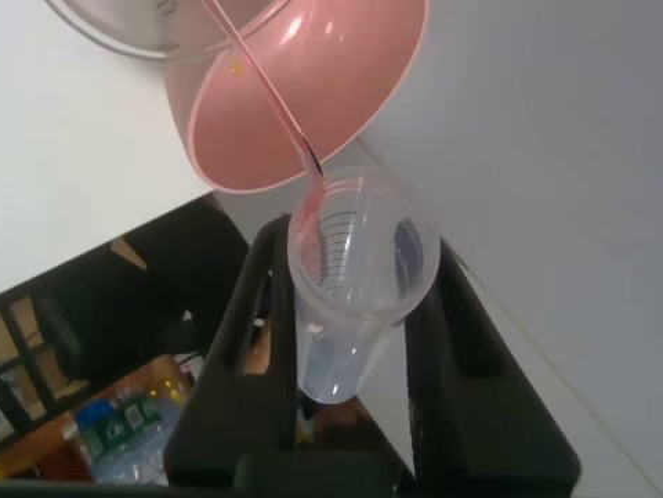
**is the point at x=173, y=469 more distant from the lens than the point at x=224, y=36
Yes or no?**
No

**400 mm — is the point at x=21, y=273 closer than that to the camera? Yes or no?**
Yes

**From the camera, how far is the point at x=268, y=134 in millimeters? No need to be exact. Number only.**
296

**Which of the two, the point at x=285, y=130 or the point at x=50, y=122, is further from the camera?**
point at x=285, y=130

